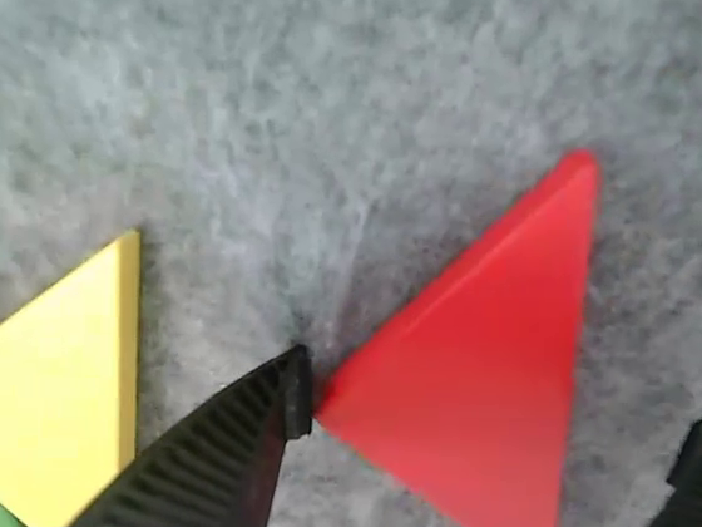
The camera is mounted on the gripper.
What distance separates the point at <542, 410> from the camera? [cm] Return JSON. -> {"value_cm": 10.4}
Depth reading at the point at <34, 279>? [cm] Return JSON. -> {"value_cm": 10.7}
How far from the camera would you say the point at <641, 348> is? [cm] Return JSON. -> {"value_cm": 10.5}
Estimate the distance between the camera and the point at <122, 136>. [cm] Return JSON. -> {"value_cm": 9.4}
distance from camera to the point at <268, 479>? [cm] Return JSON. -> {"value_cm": 10.0}
